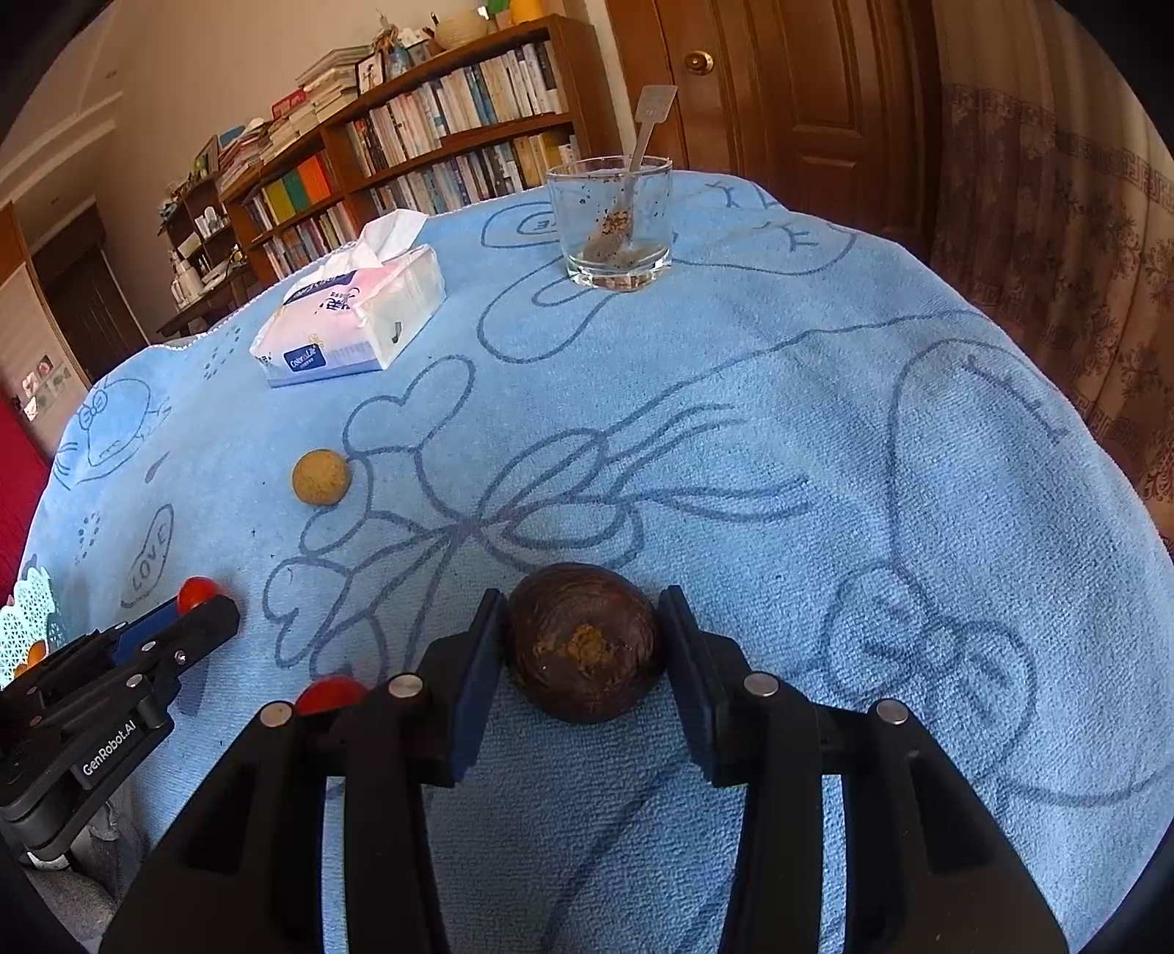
- If you stood opposite the camera facing the lens, which side is the blue cloth at [797, 432] on, right or left?
- left
- To set a cup down right next to the blue cloth at [797, 432], which side of the image should it go on, right or left?
- right
